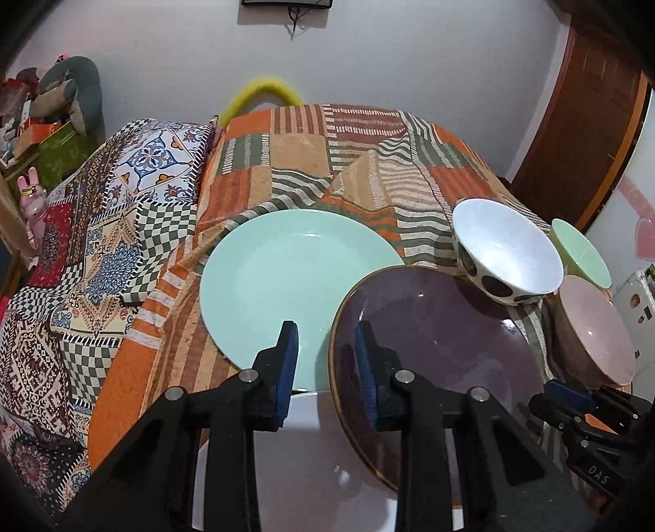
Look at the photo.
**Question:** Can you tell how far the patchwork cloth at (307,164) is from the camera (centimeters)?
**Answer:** Looking through the camera, the patchwork cloth at (307,164) is about 44.2 cm away.

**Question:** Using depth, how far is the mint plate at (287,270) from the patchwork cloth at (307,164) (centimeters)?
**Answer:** Measured point to point, the mint plate at (287,270) and the patchwork cloth at (307,164) are 28.7 cm apart.

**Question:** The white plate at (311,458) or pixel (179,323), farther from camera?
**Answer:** Seen from the camera, of the white plate at (311,458) and pixel (179,323) the further one is pixel (179,323).

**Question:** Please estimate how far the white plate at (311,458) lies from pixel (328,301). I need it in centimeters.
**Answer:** The distance separating the white plate at (311,458) and pixel (328,301) is roughly 12.7 cm.

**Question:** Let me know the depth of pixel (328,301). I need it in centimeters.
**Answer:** Looking through the camera, pixel (328,301) is about 21.2 cm away.

